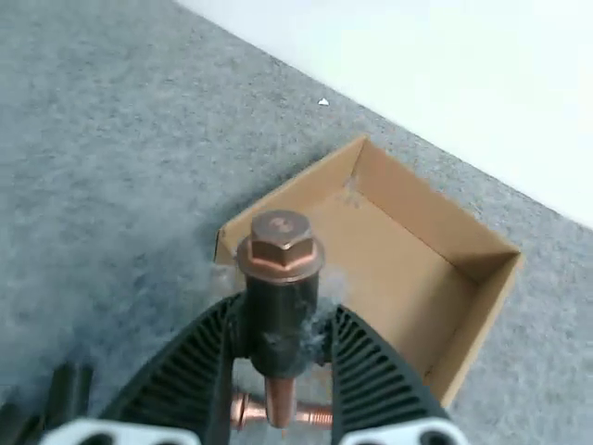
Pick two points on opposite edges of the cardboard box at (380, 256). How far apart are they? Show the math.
Real size ≈ 15.5 cm
Endpoints: (275, 190), (490, 325)
Size in pixels = √((490 - 275)² + (325 - 190)²) = 254 px
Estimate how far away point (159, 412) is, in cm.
8.0
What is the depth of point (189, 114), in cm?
37.4
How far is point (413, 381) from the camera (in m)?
0.089
